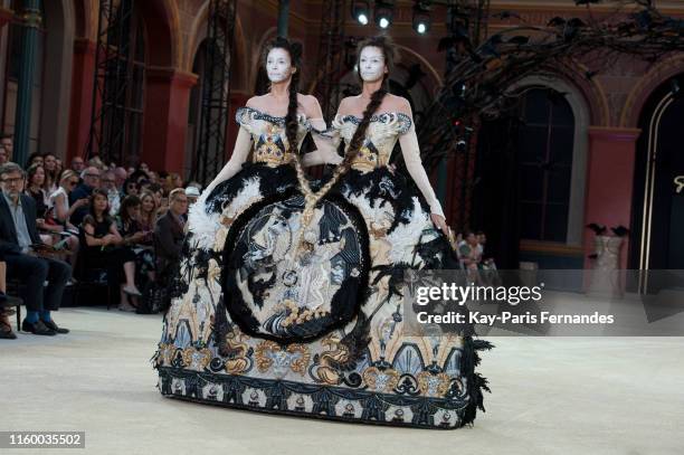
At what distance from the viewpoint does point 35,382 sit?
18.5 ft

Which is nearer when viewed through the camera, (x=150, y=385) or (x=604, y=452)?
(x=604, y=452)

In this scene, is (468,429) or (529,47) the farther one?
(529,47)

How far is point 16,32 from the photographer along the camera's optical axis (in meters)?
13.7

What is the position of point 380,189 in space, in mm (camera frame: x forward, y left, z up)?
(5375, -172, 170)

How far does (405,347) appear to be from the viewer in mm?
5133

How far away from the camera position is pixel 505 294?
863 centimetres

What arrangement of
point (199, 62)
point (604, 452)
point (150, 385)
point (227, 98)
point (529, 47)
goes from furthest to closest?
point (199, 62)
point (227, 98)
point (529, 47)
point (150, 385)
point (604, 452)

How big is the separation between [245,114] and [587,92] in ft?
51.8

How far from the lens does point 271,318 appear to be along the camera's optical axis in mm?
5293

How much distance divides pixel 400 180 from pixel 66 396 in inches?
69.1

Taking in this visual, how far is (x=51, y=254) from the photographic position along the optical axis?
332 inches

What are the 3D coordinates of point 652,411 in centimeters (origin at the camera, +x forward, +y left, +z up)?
(618, -159, -95)

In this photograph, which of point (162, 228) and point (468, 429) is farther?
point (162, 228)

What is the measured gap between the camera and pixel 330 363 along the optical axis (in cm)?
518

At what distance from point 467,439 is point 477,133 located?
16.1 metres

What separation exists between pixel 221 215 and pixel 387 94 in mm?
945

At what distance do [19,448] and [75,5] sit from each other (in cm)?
1122

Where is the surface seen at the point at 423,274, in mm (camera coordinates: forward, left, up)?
(5211, -351, -203)

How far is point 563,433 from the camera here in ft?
17.2

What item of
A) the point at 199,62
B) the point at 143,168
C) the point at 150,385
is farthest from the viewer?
the point at 199,62

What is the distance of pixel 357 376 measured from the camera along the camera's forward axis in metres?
5.14

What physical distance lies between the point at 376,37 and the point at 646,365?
433cm
